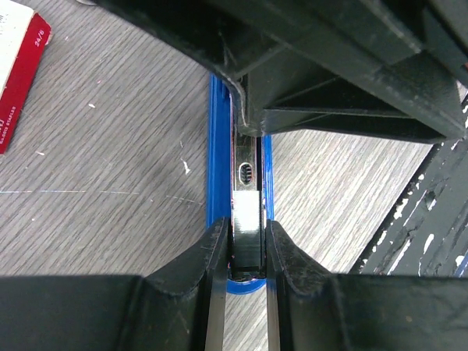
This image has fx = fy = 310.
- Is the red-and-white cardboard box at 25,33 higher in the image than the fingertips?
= yes
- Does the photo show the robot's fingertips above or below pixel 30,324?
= above
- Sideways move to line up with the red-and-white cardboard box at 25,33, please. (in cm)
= left by 10.0
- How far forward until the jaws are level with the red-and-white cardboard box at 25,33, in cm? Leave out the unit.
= 5.9
